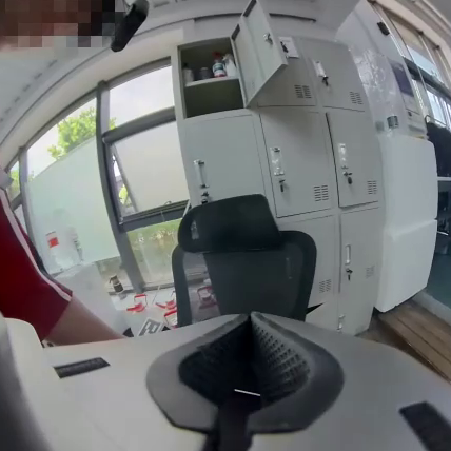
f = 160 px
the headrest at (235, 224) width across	6.8 inches
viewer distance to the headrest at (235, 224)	19.7 inches
